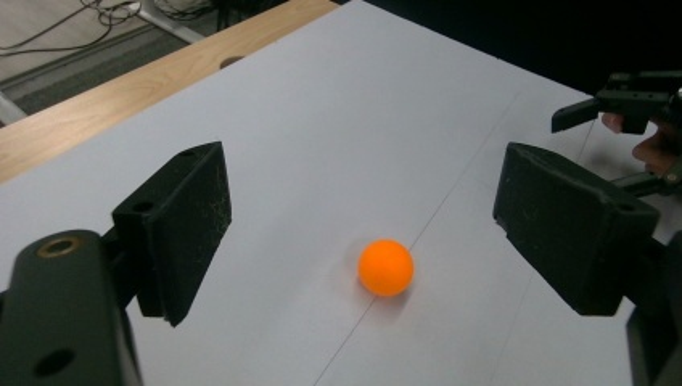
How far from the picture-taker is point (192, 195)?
3.22 inches

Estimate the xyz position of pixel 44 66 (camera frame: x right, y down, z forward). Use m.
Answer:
(-1.270, -0.543, 1.484)

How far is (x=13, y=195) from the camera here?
285 mm

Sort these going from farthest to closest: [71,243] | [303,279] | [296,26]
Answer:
[296,26] → [303,279] → [71,243]

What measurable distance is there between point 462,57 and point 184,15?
6.037ft

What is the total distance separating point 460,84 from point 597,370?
34.0 cm

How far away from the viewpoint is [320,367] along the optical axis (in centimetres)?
22.6

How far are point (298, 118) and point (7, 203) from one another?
259 mm

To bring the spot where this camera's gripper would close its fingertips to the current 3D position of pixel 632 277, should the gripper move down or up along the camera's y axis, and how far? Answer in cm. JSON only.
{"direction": "down", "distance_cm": 2.2}

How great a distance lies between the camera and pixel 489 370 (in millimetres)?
235

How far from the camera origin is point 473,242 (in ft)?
0.985

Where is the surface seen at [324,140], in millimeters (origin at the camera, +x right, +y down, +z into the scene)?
(-17, -54, 359)

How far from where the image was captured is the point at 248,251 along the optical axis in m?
0.272

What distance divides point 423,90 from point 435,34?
0.517 ft

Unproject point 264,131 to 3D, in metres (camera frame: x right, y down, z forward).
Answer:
(-0.078, -0.064, 0.358)

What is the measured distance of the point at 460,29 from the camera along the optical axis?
0.930 meters

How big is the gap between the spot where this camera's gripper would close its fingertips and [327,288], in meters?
0.171

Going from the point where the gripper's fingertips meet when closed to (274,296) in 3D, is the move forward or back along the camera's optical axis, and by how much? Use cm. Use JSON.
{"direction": "forward", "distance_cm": 14.4}

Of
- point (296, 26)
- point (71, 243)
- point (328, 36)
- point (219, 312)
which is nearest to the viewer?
point (71, 243)

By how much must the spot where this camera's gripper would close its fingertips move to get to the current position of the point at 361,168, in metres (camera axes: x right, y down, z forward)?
(0.015, -0.020, 0.232)

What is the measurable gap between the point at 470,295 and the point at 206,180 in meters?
0.238

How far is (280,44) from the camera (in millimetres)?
468

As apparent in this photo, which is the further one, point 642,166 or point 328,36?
point 328,36

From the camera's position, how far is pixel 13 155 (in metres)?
0.338

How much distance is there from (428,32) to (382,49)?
0.100 m

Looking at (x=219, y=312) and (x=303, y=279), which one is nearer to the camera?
(x=219, y=312)

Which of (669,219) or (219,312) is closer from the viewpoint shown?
(219,312)
